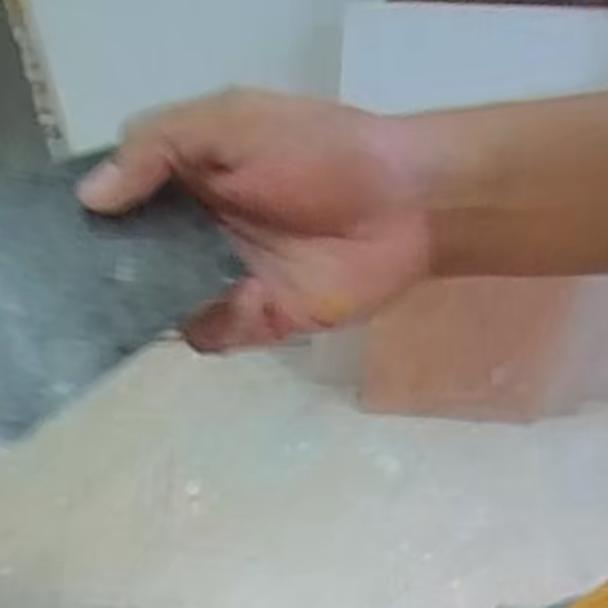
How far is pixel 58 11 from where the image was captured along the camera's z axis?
118.1 cm

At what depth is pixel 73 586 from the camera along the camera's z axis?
1451 mm

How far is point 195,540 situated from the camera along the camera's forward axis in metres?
1.50

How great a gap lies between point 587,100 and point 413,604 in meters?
1.18

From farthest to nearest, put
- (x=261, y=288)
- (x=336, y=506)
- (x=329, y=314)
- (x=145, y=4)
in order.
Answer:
(x=336, y=506), (x=145, y=4), (x=329, y=314), (x=261, y=288)

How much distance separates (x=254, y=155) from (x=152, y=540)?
4.166 ft

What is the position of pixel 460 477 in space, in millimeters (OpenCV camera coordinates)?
(249, 276, 1549)

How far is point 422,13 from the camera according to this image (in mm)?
1104

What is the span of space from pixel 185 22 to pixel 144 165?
89.8cm

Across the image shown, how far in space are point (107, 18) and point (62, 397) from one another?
0.98 meters

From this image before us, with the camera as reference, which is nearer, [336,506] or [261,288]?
[261,288]

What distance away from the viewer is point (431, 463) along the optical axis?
1562 millimetres

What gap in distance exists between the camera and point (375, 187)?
1.084ft

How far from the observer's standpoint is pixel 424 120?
345mm

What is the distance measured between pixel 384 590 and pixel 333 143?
4.045 feet

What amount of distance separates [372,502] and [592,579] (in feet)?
1.12

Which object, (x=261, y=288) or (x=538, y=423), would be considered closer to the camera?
(x=261, y=288)

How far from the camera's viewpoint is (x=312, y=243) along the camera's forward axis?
34.8 centimetres

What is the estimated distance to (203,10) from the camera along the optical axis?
1.13 m

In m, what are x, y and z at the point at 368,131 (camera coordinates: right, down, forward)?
(0.022, -0.060, 0.330)

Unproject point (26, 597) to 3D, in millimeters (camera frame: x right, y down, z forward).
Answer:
(-418, 443, 1438)

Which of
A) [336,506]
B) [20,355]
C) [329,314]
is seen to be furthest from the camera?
[336,506]

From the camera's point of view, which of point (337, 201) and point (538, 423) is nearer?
point (337, 201)
